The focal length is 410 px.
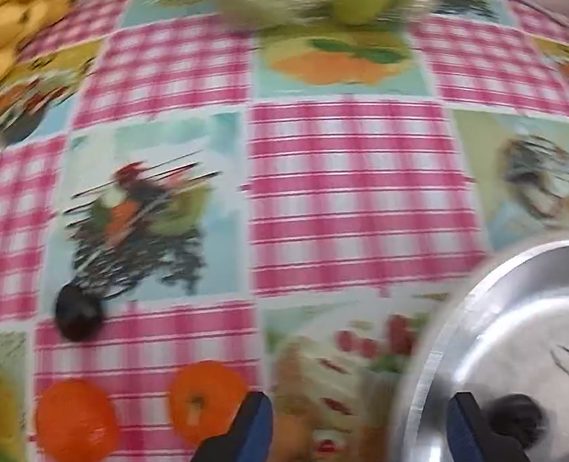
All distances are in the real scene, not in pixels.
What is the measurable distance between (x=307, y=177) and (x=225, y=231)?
0.174 ft

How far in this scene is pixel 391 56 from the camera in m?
0.270

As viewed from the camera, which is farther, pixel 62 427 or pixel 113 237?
pixel 113 237

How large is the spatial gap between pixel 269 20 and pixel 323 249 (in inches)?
7.12

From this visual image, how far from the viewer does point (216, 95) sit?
9.95 inches

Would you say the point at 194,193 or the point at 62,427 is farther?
the point at 194,193

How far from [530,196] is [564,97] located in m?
0.123

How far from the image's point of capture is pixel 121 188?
224 millimetres

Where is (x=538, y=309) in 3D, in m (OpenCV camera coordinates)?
(0.131, 0.038, 0.178)

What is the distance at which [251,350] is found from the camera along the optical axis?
0.179 metres

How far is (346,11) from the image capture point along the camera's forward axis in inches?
10.91

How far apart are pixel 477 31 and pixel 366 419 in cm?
32.9

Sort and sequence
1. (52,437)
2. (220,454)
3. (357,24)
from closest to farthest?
1. (220,454)
2. (52,437)
3. (357,24)

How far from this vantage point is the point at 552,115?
24.9cm

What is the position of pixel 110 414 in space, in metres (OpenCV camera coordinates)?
(-0.076, 0.072, 0.148)

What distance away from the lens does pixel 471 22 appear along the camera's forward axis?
311 mm

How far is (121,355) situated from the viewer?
0.180 meters

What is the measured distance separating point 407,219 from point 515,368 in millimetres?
96

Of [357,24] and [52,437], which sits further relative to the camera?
[357,24]

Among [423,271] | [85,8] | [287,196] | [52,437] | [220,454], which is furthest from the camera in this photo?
[85,8]

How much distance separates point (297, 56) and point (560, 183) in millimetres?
198

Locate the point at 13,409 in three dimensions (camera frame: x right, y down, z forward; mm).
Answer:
(-150, 84, 167)

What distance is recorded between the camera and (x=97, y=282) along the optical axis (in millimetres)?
198
